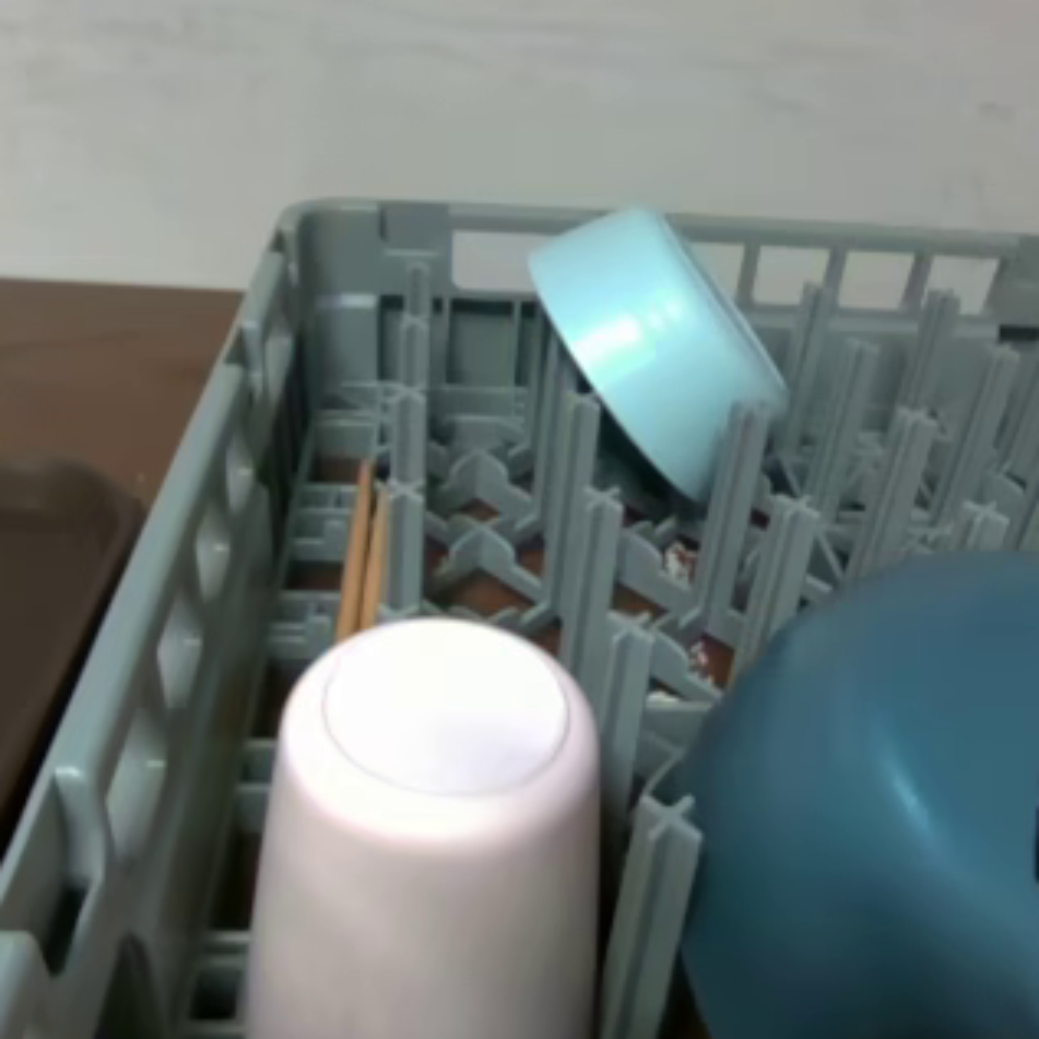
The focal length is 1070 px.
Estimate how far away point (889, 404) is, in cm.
48.9
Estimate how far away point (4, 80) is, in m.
0.556
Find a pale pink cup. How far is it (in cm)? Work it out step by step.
Location: (427, 866)
Opposite edges: (267, 832), (595, 839)
Size in pixels = sqrt((595 - 267)^2 + (839 - 832)^2) = 328 px
Real size ≈ 5.6 cm
Depth = focal length * real size / size in pixels = 1070 * 5.6 / 328 = 18.3 cm
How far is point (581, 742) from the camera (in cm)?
18.6
